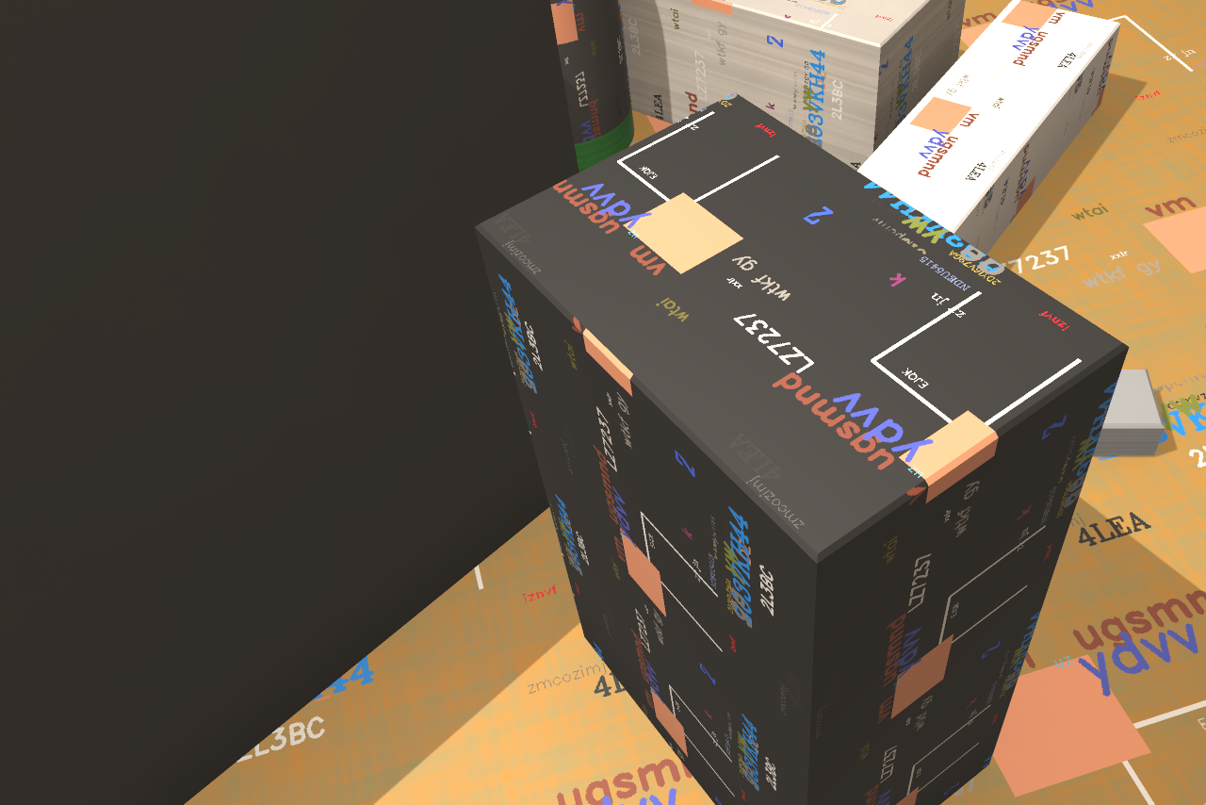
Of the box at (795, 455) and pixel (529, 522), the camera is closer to the box at (795, 455).
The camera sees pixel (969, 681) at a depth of 9 inches.
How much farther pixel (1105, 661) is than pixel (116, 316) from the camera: 3 inches.
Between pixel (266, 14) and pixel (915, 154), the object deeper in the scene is pixel (915, 154).
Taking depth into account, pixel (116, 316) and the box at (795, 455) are 5 inches apart.
